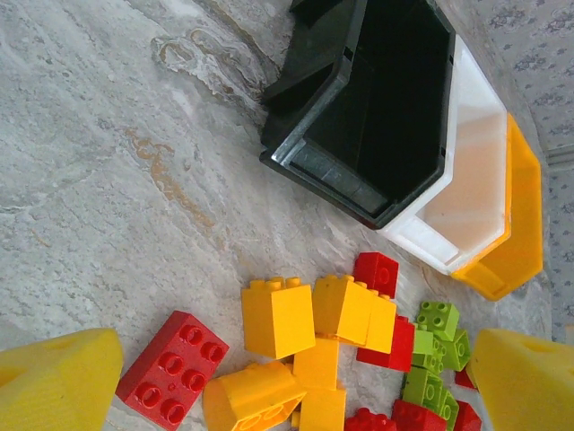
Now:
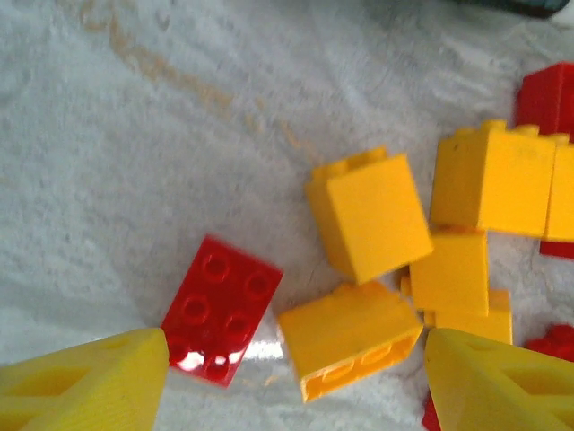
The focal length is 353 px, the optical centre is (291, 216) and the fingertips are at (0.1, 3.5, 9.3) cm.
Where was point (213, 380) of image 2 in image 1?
[167, 425]
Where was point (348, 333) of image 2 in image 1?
[265, 392]
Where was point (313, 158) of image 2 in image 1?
[250, 274]
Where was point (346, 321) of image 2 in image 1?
[263, 384]
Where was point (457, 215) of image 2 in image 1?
[324, 327]
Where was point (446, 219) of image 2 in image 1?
[318, 328]
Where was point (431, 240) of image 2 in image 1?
[315, 338]
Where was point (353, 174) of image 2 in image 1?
[284, 290]
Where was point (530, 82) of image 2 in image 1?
[362, 257]
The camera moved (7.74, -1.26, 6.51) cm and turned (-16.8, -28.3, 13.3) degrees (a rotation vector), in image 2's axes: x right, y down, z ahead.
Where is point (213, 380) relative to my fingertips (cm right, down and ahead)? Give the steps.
Match in image 1: (167, 425)
Lens distortion: small
Without the rotation = (167, 425) rotated by (16.8, 28.3, -13.3) degrees = (383, 300)
Parallax in x = 383 − 213 = 170 px
Pixels from centre = 383 − 291 = 92 px
Depth = (focal length × move right − pixels from centre × move ahead) ÷ parallax = (353 × 7.74 − 92 × 6.51) ÷ 170 = (2732.22 − 598.92) ÷ 170 = 2133.3 ÷ 170 = 12.5 cm
Right of the camera = (x − centre x) × depth ÷ focal length = (213 − 291) × 12.5 ÷ 353 = -2.8 cm
Down from the camera = (y − centre y) × depth ÷ focal length = (380 − 216) × 12.5 ÷ 353 = 5.8 cm
From the fingertips = (right, down, depth) − fingertips = (-2.8, 5.8, 12.5) − (0.1, 3.5, 9.3) = (-2.9, 2.3, 3.2) cm
Between the fingers? no
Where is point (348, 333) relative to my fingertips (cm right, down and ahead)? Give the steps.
Match in image 1: (265, 392)
Lens distortion: small
Without the rotation = (265, 392) rotated by (16.8, 28.3, -13.3) degrees = (474, 268)
Parallax in x = 474 − 348 = 126 px
Pixels from centre = 474 − 291 = 183 px
Depth = (focal length × move right − pixels from centre × move ahead) ÷ parallax = (353 × 7.74 − 183 × 6.51) ÷ 126 = (2732.22 − 1191.33) ÷ 126 = 1540.89 ÷ 126 = 12.2 cm
Right of the camera = (x − centre x) × depth ÷ focal length = (348 − 291) × 12.2 ÷ 353 = 2.0 cm
Down from the camera = (y − centre y) × depth ÷ focal length = (333 − 216) × 12.2 ÷ 353 = 4.0 cm
From the fingertips = (right, down, depth) − fingertips = (2.0, 4.0, 12.2) − (0.1, 3.5, 9.3) = (1.9, 0.5, 2.9) cm
Between the fingers? no
